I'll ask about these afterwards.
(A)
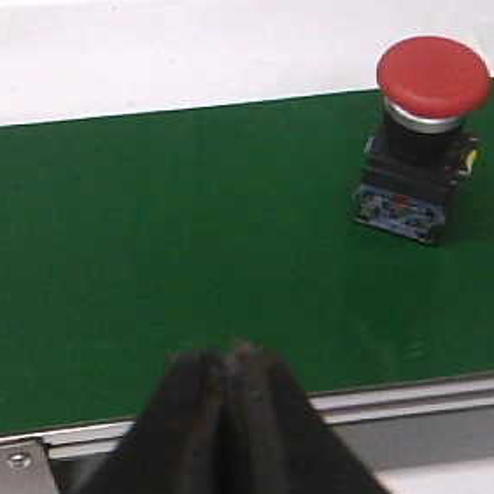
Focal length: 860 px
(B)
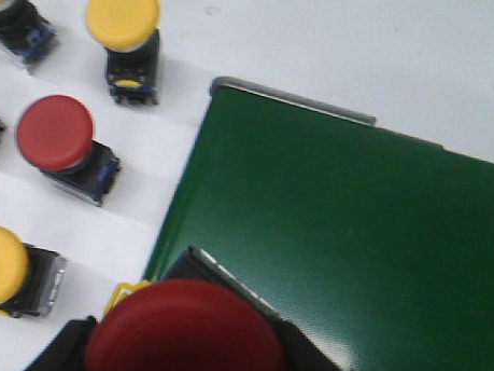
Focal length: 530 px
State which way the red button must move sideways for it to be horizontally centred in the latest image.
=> right
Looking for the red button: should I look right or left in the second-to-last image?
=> right
